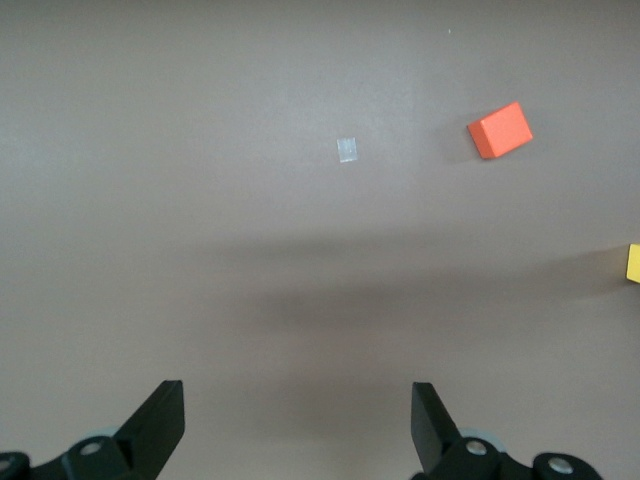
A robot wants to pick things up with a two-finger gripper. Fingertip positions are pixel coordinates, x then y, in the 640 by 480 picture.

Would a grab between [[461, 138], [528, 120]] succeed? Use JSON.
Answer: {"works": true}

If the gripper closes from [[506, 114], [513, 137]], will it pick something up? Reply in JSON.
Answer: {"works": false, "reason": "too_narrow"}

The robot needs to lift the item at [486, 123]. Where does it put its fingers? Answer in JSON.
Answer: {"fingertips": [[478, 106], [513, 156]]}

